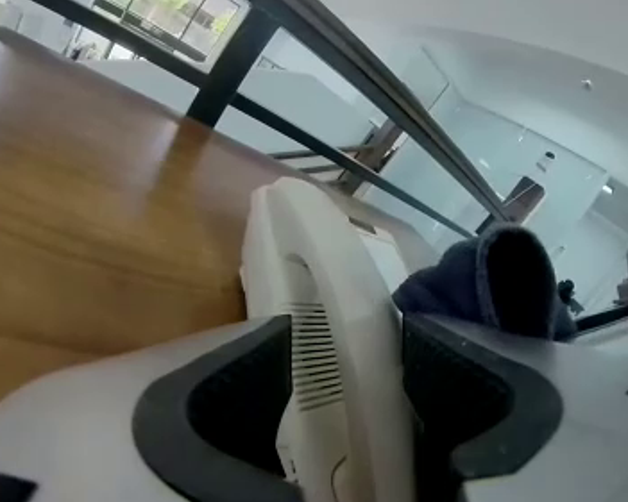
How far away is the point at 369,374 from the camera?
92 millimetres

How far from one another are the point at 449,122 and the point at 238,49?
5447 millimetres

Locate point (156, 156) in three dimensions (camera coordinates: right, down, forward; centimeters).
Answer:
(-16.9, -9.3, 25.9)

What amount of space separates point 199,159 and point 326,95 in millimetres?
2316

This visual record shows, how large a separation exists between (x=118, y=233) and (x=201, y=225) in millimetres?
72

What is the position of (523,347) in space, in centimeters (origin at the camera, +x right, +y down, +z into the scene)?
(5.5, 2.9, 6.2)

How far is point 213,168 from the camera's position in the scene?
0.319 m

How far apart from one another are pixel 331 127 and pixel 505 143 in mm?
3492

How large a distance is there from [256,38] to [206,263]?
42.3 centimetres

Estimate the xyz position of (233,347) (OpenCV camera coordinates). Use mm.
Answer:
(-23, 28, 78)

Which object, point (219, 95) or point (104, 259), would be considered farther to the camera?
point (219, 95)

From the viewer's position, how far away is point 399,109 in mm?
589

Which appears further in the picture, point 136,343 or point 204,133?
point 204,133

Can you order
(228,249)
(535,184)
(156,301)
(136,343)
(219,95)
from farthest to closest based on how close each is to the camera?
(535,184) > (219,95) > (228,249) > (156,301) > (136,343)

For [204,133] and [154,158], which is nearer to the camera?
[154,158]

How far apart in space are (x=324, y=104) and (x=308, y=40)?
204.9 cm

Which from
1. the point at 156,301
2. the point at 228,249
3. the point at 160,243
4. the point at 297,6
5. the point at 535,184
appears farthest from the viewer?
the point at 535,184

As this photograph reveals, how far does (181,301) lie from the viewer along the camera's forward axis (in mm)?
164

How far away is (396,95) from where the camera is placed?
549 mm

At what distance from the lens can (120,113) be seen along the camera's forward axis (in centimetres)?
26.8

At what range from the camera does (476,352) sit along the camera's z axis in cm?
6.5

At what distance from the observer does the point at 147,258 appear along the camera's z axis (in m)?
0.170

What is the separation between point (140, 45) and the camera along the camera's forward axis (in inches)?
13.31
